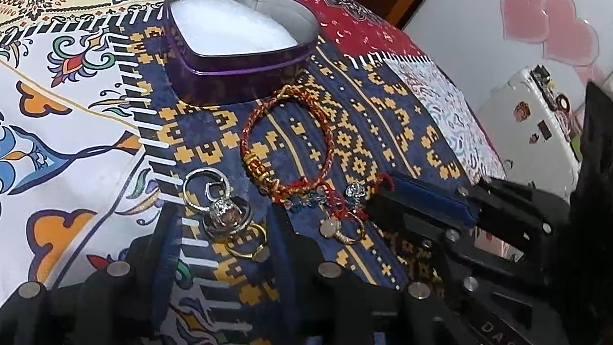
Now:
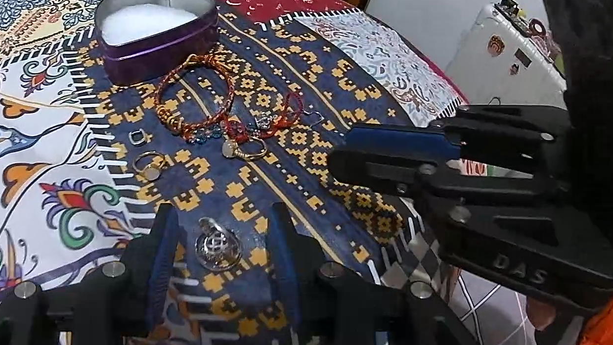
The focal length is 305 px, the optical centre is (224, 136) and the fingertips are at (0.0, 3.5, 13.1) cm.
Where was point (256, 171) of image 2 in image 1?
[353, 257]
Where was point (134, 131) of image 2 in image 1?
[212, 181]
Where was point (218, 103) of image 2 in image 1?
[314, 160]
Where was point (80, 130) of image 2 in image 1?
[135, 162]
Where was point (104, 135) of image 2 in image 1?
[169, 177]
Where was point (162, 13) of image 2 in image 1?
[249, 17]
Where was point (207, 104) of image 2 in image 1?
[303, 160]
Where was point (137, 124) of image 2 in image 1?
[214, 169]
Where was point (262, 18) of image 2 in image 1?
[351, 51]
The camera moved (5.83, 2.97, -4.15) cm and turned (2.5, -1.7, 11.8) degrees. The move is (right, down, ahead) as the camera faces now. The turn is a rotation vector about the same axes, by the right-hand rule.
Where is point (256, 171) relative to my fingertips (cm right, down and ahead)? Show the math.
Same point in image 1: (353, 257)
Lens distortion: too large to triangulate
Depth ≈ 16.3 cm
Right of the camera = (x - centre x) · depth / focal length = (256 - 224) · 16.3 / 305 = 1.7 cm
Down from the camera = (y - centre y) · depth / focal length = (171 - 136) · 16.3 / 305 = 1.9 cm
Offset = (right, down, depth) - fingertips = (1.7, 1.9, 16.3) - (0.0, 3.5, 13.1) = (1.7, -1.6, 3.2) cm
If I closed now, would that point be between the fingertips? no
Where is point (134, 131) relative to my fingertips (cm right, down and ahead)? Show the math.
Same point in image 1: (212, 181)
Lens distortion: small
Corrected for the turn = (212, 181) rotated by (-2.5, 1.7, -11.8) degrees = (232, 195)
Parallax in x = 232 - 134 = 98 px
Pixels from centre = 232 - 224 = 8 px
Depth = (focal length · move right - pixels from centre · move ahead) / parallax = (305 · 5.83 - 8 · (-4.15)) / 98 = (1778.15 - (-33.2)) / 98 = 1811.35 / 98 = 18.5 cm
Right of the camera ≈ -5.7 cm
Down from the camera ≈ -0.3 cm
Offset = (right, down, depth) - fingertips = (-5.7, -0.3, 18.5) - (0.0, 3.5, 13.1) = (-5.7, -3.8, 5.4) cm
If I closed now, would that point be between the fingertips? no
